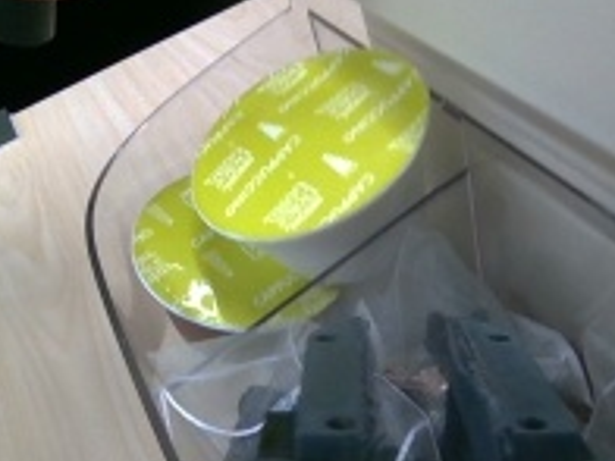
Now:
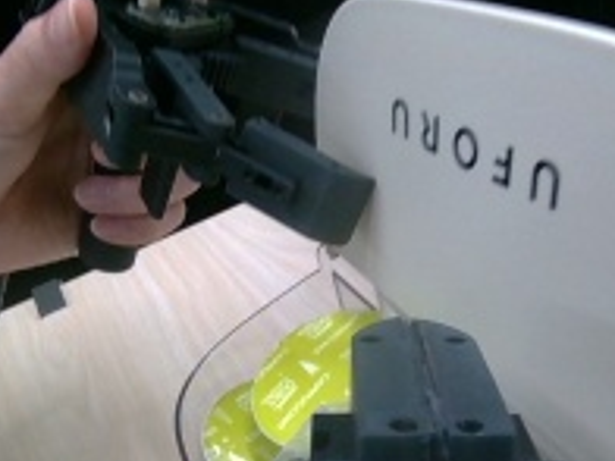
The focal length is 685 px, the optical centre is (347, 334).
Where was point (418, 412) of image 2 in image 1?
on the gripper
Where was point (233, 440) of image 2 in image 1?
[172, 246]
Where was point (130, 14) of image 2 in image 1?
out of view
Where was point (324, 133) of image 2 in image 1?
out of view
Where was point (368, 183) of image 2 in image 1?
out of view
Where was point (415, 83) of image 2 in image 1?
out of view
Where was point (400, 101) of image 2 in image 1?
out of view
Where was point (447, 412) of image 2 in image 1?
on the gripper
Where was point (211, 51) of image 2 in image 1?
out of view
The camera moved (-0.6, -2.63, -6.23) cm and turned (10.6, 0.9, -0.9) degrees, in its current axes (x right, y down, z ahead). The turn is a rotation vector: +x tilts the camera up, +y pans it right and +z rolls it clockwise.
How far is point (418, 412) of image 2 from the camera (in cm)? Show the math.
Match in image 1: it moves with the camera, so can't triangulate
Depth ≈ 8.6 cm
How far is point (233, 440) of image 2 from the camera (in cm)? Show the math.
Match in image 1: (172, 246)
Lens distortion: small
Corrected for the turn = (172, 246) rotated by (-10.6, -0.9, 0.9) degrees = (162, 370)
Disparity in x = 162 − 233 = -71 px
Pixels from centre = 162 − 347 = -185 px
Depth = (focal length × move right − pixels from centre × move ahead) ÷ disparity = (685 × (-0.6) − (-185) × (-6.23)) ÷ (-71) = (-411 − 1152.55) ÷ (-71) = -1563.55 ÷ (-71) = 22.0 cm
